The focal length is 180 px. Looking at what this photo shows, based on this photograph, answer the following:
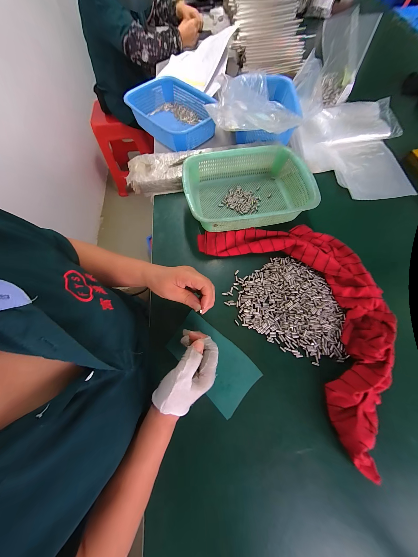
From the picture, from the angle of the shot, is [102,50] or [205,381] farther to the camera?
[102,50]

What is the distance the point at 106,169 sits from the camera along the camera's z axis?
144.1cm

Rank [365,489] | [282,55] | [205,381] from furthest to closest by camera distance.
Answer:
1. [282,55]
2. [365,489]
3. [205,381]

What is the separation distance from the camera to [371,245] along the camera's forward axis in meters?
0.588

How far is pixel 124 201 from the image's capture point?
150.7 cm

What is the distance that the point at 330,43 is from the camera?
0.564 meters

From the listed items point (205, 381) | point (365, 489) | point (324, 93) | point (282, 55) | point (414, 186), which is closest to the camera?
point (205, 381)

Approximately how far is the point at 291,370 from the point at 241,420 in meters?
0.128

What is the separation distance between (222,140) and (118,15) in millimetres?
666

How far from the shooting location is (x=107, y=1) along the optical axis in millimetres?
662

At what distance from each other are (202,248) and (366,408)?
0.425 metres

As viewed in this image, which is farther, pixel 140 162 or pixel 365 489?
pixel 140 162

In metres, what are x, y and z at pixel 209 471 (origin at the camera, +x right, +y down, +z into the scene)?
(0.001, 0.307, 0.281)

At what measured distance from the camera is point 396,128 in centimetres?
55.5

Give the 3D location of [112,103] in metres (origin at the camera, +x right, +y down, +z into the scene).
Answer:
(-0.526, -0.956, 0.964)

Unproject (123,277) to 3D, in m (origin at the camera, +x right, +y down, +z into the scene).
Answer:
(-0.162, -0.002, 0.335)

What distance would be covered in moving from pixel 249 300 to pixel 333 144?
587 millimetres

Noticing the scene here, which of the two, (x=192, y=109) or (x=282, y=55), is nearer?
(x=192, y=109)

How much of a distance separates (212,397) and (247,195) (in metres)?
0.493

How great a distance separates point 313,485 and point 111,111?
5.501ft

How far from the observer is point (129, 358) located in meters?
0.240

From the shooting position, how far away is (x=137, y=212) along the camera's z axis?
1.540m

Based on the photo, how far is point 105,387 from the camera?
0.662 ft
